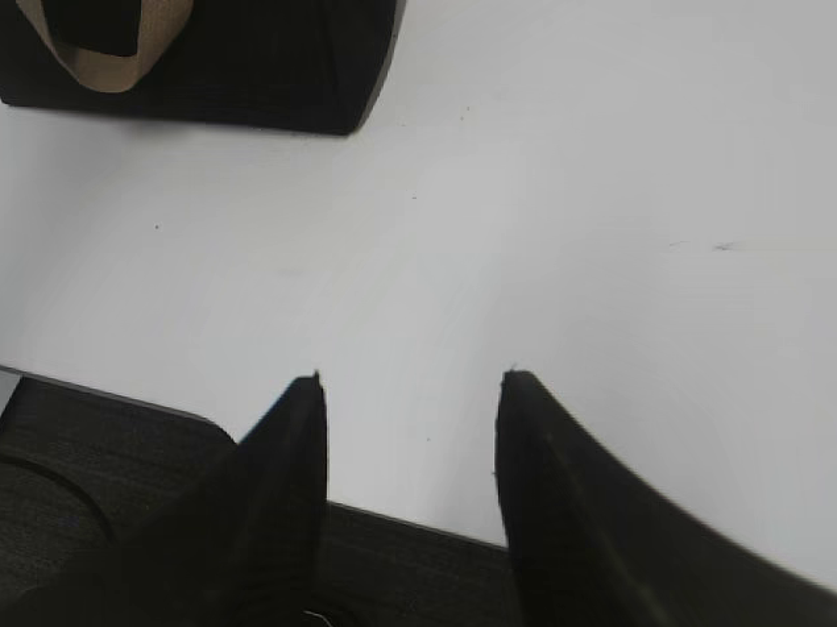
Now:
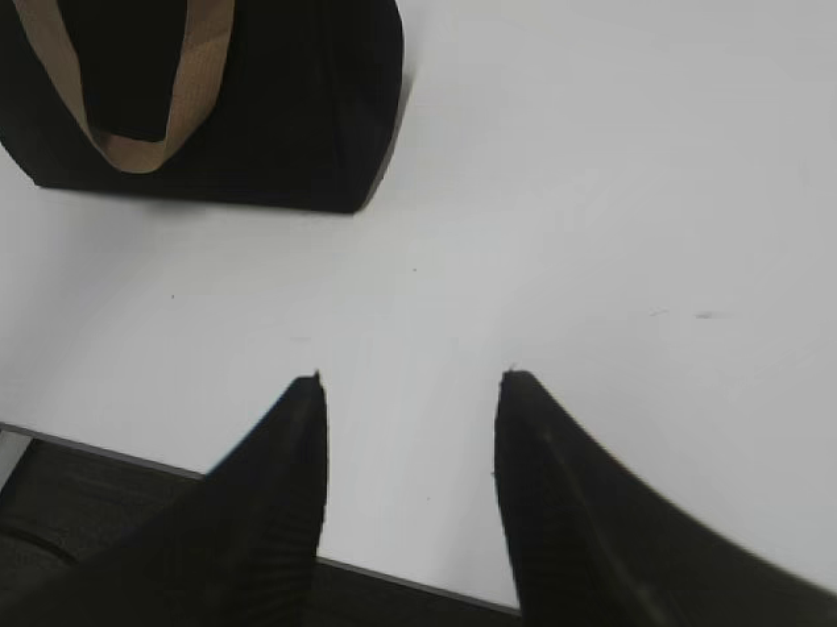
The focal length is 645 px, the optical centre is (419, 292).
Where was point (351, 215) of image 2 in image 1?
[345, 137]
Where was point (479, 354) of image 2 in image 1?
[481, 291]
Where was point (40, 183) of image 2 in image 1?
[8, 102]
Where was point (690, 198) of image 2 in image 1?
[711, 117]
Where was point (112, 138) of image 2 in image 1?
[79, 53]
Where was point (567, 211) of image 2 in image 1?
[578, 132]
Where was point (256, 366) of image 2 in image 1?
[248, 303]
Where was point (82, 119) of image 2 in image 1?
[44, 32]
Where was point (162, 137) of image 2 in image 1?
[134, 52]
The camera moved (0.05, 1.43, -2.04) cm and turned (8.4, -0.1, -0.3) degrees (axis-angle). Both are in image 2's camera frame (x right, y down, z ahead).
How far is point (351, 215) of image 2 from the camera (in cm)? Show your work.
In image 1: (345, 137)
Lens distortion: small
With the camera's turn undone = (345, 137) rotated by (-8.4, 0.1, 0.3) degrees = (348, 234)
Parallax in y = 234 - 215 = 19 px
Pixels from centre = 234 - 292 = -58 px
Depth = (focal length · move down - pixels from centre · move ahead) / parallax = (645 · 1.43 - (-58) · (-2.04)) / 19 = (922.35 - 118.32) / 19 = 804.03 / 19 = 42.3 cm
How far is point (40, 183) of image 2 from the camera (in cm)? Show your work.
In image 1: (8, 102)
Lens distortion: small
With the camera's turn undone = (8, 102) rotated by (-8.4, 0.1, 0.3) degrees = (23, 199)
Parallax in x = 23 - 40 = -17 px
Pixels from centre = 23 - 419 = -396 px
Depth = (focal length · move right - pixels from centre · move ahead) / parallax = (645 · 0.05 - (-396) · (-2.04)) / (-17) = (32.25 - 807.84) / (-17) = -775.59 / (-17) = 45.6 cm
